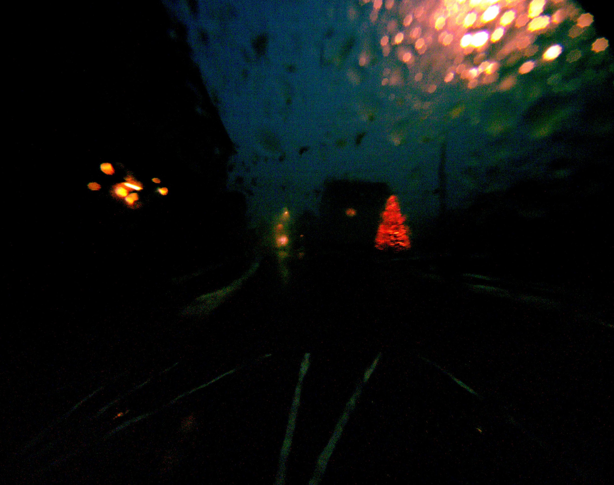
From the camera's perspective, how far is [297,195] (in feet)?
45.5

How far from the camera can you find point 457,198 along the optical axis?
124cm

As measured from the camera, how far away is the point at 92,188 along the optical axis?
5312 mm

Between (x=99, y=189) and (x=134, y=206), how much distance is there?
1.24 m

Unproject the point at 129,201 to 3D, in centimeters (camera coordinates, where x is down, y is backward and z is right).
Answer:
(-128, -639, -530)

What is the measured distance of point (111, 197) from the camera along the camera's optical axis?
576 cm

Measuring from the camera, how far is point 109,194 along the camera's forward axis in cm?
566

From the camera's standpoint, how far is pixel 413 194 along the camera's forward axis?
1.36 m

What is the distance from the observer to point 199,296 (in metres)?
6.21

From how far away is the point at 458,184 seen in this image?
1.23 m

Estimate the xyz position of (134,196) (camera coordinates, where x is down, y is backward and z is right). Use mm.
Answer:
(-1475, -6619, -5335)

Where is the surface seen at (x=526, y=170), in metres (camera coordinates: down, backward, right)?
(-3.28, -9.54, 9.67)

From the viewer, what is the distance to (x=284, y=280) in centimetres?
924

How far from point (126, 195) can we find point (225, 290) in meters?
4.02
